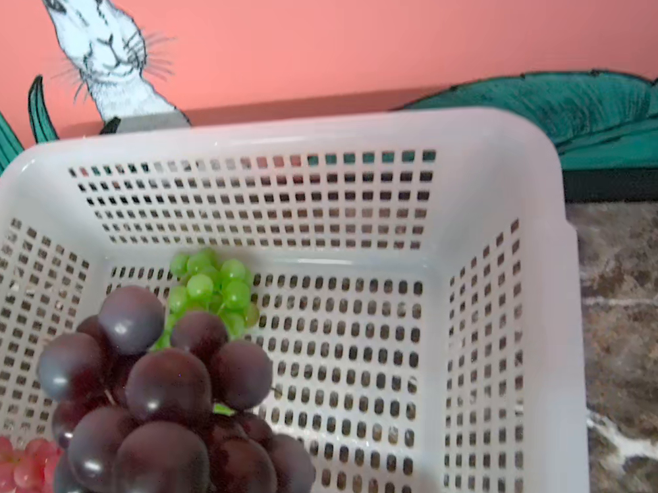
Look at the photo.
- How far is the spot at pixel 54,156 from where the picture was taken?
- 28.9 centimetres.
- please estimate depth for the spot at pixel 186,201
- 31.4 centimetres.
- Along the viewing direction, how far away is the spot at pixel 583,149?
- 37.8 centimetres.
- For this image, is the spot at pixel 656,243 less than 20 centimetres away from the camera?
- No.
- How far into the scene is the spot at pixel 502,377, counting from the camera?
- 24.0 centimetres.
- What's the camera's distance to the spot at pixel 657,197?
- 36.9 centimetres.
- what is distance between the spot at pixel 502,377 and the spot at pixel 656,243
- 16.2 centimetres.
